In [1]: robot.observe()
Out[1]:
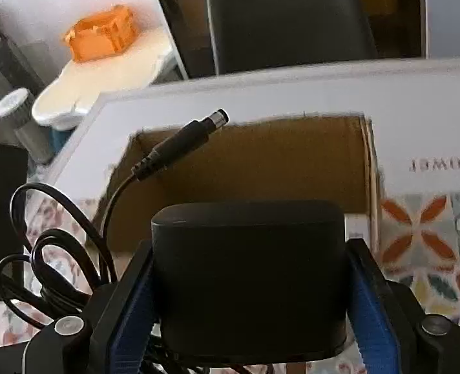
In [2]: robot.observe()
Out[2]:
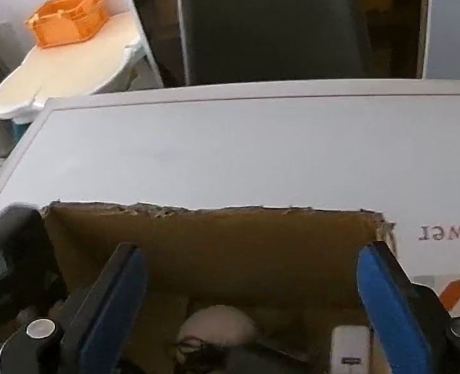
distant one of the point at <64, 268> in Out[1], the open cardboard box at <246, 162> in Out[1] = point at <64, 268> in Out[1]
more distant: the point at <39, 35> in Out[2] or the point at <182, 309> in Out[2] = point at <39, 35> in Out[2]
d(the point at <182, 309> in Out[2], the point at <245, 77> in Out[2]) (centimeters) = 61.1
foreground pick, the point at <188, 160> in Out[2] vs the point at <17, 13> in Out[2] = point at <188, 160> in Out[2]
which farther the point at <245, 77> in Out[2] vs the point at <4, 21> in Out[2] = point at <4, 21> in Out[2]
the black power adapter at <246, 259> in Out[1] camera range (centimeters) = 10.2
